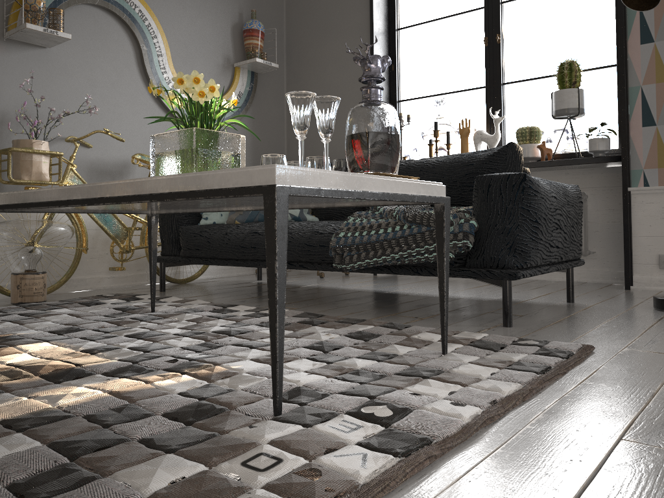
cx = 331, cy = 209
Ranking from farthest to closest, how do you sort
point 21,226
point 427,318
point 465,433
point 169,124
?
point 169,124, point 21,226, point 427,318, point 465,433

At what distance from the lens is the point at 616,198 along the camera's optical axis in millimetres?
3697

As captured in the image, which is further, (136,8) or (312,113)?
(312,113)

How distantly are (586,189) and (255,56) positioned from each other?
267 centimetres

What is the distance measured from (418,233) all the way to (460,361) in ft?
2.65

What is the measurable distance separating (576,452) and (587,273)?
311 centimetres

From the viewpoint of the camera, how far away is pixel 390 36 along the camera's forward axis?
15.4ft

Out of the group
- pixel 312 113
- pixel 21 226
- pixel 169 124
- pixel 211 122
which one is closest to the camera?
pixel 211 122

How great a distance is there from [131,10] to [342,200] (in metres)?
3.01

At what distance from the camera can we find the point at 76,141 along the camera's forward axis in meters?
3.37

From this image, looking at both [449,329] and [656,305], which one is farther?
[656,305]

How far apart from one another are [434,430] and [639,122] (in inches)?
118

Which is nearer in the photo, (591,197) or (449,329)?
(449,329)

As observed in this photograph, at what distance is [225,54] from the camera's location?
4.59 m

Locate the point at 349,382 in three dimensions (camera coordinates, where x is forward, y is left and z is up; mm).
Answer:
(1354, -42, -407)

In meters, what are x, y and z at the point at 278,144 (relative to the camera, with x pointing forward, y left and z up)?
(5.05, 0.47, 0.57)

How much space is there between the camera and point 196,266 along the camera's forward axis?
14.2 ft

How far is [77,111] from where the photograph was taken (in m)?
3.40

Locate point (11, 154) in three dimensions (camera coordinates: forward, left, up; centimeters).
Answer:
(317, 177, 31)

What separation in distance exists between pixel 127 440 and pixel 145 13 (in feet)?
11.8

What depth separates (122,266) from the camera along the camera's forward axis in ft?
12.0

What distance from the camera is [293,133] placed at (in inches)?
199

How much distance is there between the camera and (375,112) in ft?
5.24
